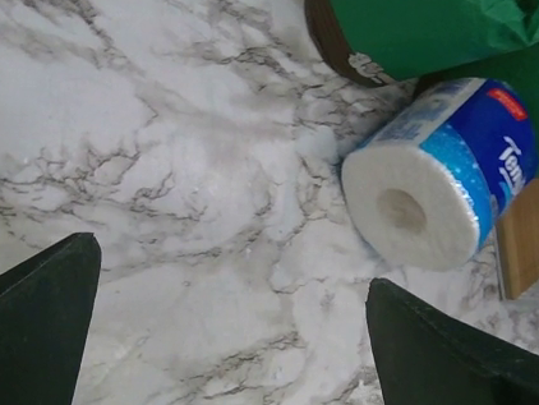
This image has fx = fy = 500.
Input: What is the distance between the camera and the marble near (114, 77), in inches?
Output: ~11.1 in
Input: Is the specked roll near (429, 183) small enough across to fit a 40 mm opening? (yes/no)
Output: No
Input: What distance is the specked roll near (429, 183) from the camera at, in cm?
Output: ~32.4 cm
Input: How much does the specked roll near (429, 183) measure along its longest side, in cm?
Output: ~14.6 cm
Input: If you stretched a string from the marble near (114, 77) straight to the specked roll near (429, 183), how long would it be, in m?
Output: ~0.206 m
